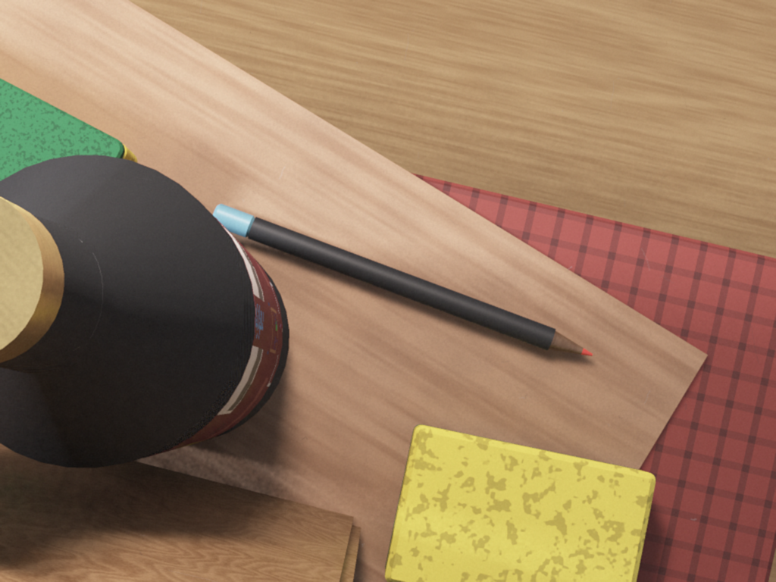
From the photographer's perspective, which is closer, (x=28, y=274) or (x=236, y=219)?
(x=28, y=274)

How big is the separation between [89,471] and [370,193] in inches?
6.00

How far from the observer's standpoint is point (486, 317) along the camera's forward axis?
21.57 inches

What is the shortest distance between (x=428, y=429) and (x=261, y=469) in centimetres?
6.6

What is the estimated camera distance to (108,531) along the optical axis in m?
0.349

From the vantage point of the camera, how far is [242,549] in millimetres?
378

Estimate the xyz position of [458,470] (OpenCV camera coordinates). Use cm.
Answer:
(2.4, 6.2, 52.7)

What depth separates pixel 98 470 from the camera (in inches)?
19.10

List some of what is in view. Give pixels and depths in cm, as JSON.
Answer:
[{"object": "pen", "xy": [395, 281], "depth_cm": 54.9}]

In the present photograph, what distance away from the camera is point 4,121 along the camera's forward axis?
526mm

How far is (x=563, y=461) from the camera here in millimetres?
527

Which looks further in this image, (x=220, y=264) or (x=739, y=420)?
(x=739, y=420)

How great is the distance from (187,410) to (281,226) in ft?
0.648

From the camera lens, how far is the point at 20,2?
1.848ft

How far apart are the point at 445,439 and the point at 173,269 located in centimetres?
20.4

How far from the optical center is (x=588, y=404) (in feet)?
1.819

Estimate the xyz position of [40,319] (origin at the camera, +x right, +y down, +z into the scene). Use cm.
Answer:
(-5.9, 0.5, 26.2)

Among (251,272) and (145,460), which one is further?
(145,460)
